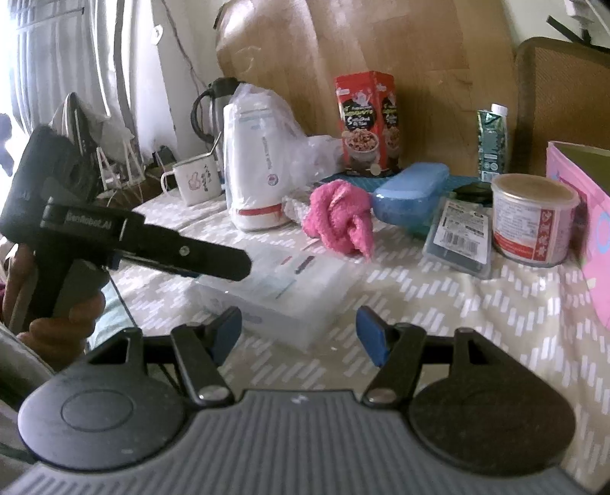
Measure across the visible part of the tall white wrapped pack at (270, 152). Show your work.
Actual span ≈ 13.7 cm
Opposite edges: (228, 212), (295, 119)
Span in the image = √((295 - 228)² + (212 - 119)²) = 115 px
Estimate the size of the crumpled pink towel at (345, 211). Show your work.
Actual span ≈ 5.8 cm
Opposite edges: (333, 250), (354, 185)
Span in the image = √((354 - 333)² + (250 - 185)²) = 68 px
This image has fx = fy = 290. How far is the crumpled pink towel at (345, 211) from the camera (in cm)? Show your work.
Depth = focal length × actual span / span in the image = 290 × 5.8 / 68 = 24.7 cm
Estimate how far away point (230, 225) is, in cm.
36.2
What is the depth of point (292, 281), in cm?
16.5
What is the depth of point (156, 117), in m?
0.83
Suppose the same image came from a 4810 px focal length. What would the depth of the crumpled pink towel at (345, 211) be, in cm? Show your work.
Depth = focal length × actual span / span in the image = 4810 × 5.8 / 68 = 410.3 cm
